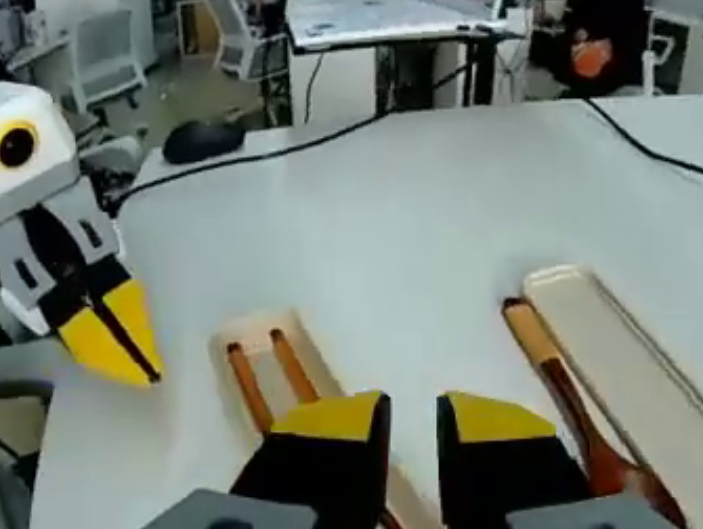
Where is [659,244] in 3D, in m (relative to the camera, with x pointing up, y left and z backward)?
(0.007, -0.239, -0.286)

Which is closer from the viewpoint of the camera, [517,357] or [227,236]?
[517,357]

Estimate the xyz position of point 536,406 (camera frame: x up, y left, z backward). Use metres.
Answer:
(-0.074, -0.089, -0.201)

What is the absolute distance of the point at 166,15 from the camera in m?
4.674

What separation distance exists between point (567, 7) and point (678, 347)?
7.630 feet

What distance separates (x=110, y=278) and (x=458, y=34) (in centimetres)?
45.7

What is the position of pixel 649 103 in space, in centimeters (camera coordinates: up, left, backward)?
(24.9, -48.0, -56.3)

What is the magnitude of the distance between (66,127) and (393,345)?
22.1 cm

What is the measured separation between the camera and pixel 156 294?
288mm

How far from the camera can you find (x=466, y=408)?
10.3cm

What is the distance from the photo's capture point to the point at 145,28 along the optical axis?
4.187 meters

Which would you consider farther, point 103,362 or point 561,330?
point 561,330

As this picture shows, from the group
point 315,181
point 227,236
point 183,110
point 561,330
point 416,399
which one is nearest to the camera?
point 416,399

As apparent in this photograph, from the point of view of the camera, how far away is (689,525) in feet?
0.414

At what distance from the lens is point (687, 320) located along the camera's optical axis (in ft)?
0.732

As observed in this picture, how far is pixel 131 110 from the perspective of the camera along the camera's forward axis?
2.762 m

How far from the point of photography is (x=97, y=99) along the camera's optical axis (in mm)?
2162

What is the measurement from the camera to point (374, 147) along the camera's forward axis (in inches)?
18.07

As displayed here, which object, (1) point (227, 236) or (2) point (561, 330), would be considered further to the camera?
(1) point (227, 236)

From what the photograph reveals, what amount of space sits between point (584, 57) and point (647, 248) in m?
1.634

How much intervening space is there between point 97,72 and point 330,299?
8.471 feet

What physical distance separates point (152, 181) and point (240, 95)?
119.77 inches

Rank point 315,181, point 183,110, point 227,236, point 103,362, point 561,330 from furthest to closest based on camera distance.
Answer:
1. point 183,110
2. point 315,181
3. point 227,236
4. point 561,330
5. point 103,362
